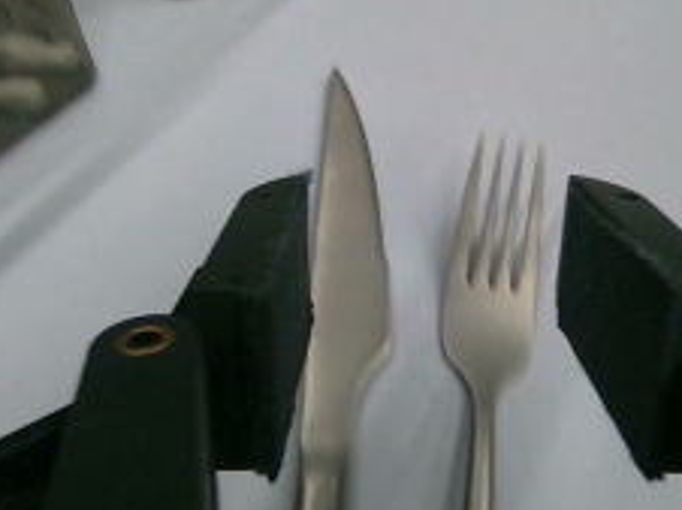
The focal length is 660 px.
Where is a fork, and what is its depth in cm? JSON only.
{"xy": [493, 279], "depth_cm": 17.8}
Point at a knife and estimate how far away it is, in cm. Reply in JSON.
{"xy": [345, 279], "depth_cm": 17.4}
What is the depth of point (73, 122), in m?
0.20
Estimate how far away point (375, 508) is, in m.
0.14
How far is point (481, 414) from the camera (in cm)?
15.5
